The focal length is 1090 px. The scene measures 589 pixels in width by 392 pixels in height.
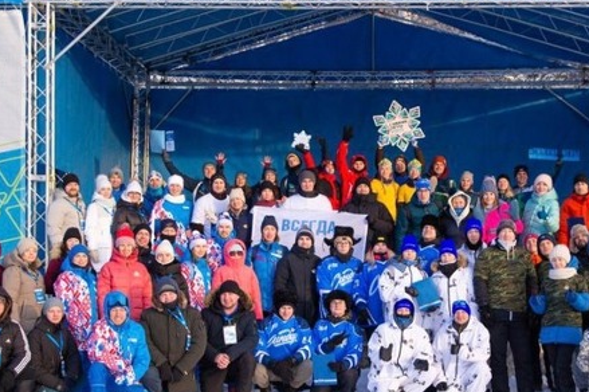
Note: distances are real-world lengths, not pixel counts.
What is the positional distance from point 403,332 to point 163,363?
5.93ft

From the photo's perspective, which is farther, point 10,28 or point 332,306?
point 10,28

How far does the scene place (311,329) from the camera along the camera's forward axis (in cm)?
859

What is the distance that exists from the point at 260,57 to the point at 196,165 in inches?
69.4

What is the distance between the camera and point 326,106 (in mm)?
15095

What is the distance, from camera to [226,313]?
8.20 m

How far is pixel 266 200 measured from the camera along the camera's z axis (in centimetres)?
1039

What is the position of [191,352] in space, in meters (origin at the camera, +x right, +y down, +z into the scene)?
(-0.75, 1.13, 7.96)

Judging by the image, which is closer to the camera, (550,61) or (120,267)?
(120,267)

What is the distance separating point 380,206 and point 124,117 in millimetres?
5124

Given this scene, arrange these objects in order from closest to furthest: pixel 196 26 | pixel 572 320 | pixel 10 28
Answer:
pixel 572 320
pixel 10 28
pixel 196 26

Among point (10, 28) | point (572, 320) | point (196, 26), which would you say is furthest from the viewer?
point (196, 26)

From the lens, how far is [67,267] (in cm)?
835

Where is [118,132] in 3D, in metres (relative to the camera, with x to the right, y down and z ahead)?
(-2.24, -0.82, 14.00)

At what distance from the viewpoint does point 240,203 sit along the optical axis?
9956 mm

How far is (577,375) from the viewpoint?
25.2 ft

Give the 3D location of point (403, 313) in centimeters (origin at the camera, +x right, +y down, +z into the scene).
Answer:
(82, 89, 820)

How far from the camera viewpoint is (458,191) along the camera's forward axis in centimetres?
1061

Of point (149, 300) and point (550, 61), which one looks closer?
point (149, 300)

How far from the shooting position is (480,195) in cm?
1046

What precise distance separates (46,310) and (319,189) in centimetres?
373

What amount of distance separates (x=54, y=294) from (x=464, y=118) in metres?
8.05

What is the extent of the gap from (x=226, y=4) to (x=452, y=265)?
3.34 metres
